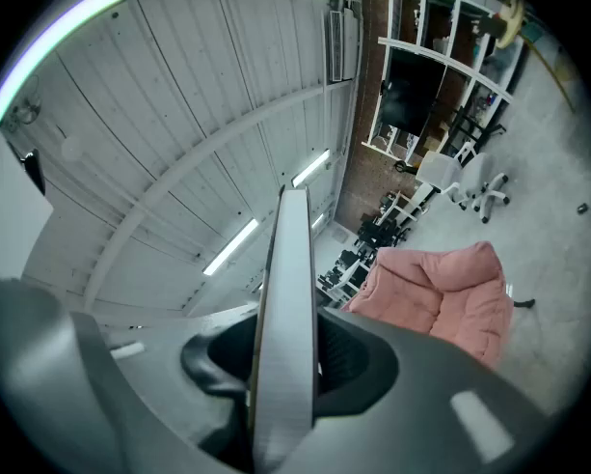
| more distant of the surface at (282,292) / the surface at (238,173) | The surface at (238,173) |
| the surface at (186,185) ↔ the surface at (335,296) distance | 5.58 metres |
| viewer distance to the surface at (335,296) | 5.26 metres |
| farther object (the surface at (176,305) | the surface at (275,128)) | The surface at (176,305) |
| measured depth of the surface at (186,185) | 1.54 metres |
